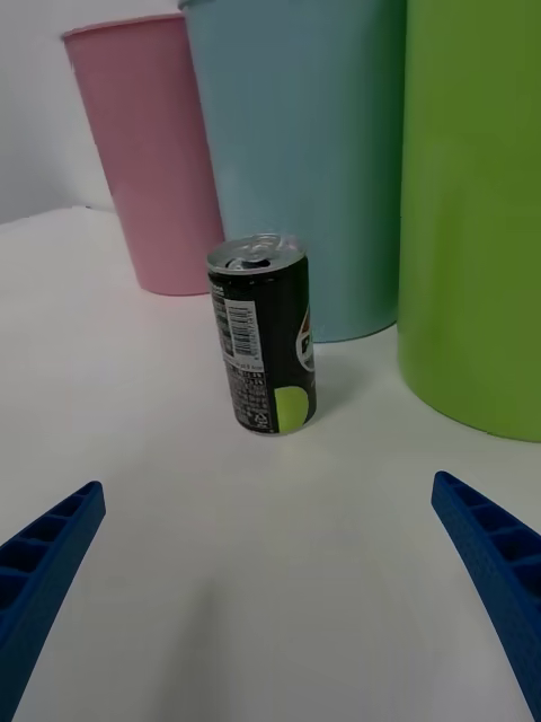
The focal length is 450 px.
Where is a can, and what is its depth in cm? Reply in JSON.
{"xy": [263, 334], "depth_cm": 21.9}
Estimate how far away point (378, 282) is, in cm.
31.9
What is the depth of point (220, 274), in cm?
20.9
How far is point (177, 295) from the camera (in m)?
0.44
